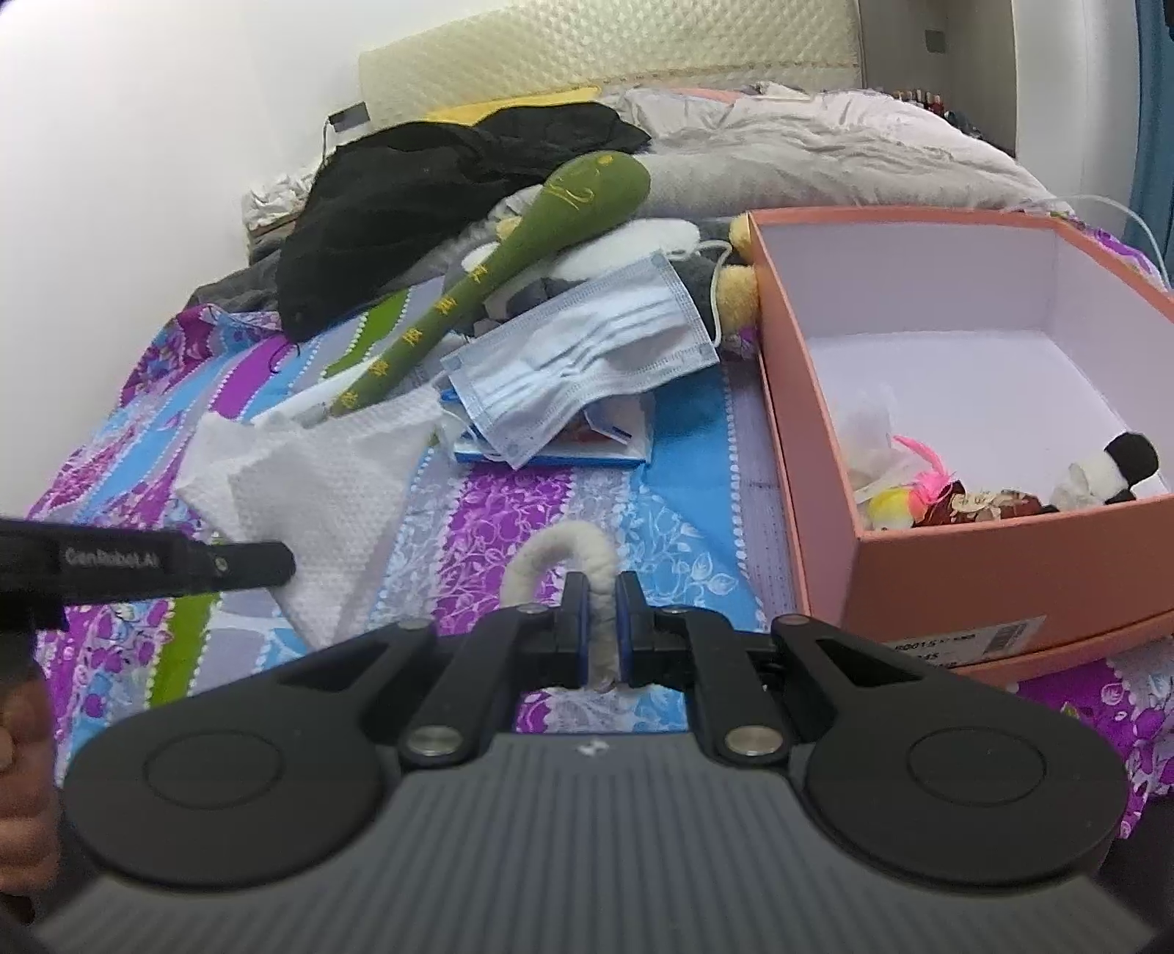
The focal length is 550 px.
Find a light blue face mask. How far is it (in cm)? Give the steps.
Pixel: (625, 332)
Edges: (470, 417), (690, 301)
Span in pixels = √((690 - 470)² + (417 - 301)²) = 249 px
Real span ≈ 17.2 cm
Distance from the camera = focal length × real span / span in pixels = 550 × 17.2 / 249 = 38.0 cm
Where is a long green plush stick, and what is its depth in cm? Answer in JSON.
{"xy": [593, 194], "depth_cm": 42.3}
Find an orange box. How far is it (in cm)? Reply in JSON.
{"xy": [1017, 346], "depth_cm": 37.8}
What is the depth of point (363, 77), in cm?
155.4
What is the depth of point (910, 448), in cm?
32.2
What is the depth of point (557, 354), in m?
0.37
